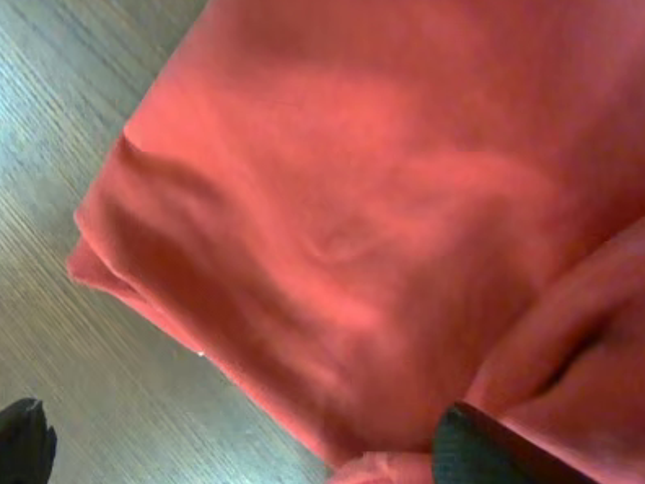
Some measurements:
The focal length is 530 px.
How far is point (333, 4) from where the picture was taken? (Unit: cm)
16.1 centimetres or so.
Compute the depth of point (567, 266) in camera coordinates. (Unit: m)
The camera is 0.171 metres from point (567, 266).
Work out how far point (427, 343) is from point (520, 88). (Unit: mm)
Somewhere around 83 millimetres.
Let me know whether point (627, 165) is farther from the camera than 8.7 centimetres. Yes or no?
Yes
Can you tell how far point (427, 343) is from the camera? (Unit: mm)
Its depth is about 180 millimetres.
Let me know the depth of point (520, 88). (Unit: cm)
Roughly 16.1 centimetres from the viewpoint.
